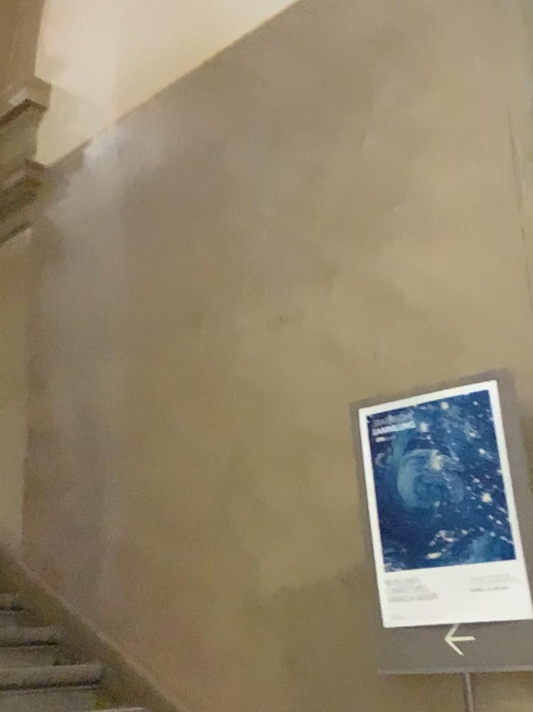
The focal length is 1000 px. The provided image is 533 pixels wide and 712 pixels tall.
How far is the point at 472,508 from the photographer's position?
258 cm

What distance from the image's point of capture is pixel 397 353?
3.28 m

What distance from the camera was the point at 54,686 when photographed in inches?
151

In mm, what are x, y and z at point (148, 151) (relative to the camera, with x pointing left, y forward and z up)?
(542, 4560, 939)

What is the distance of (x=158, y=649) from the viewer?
3.94 meters

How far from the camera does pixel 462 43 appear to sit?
10.7 ft

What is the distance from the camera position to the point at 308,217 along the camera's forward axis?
12.1 feet

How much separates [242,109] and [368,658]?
2215 mm

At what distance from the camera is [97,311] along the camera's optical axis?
4.65 m

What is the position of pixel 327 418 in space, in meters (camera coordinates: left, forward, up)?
(-0.21, 3.46, -0.22)

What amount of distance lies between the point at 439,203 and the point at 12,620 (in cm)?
260

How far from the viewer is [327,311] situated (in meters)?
3.53

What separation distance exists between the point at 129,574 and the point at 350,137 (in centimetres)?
198

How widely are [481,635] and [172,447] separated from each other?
184 cm

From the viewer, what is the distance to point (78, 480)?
4.52m

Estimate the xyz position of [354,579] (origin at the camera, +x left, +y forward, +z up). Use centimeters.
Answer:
(-28, 322, -71)

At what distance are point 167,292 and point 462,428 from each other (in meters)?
1.95
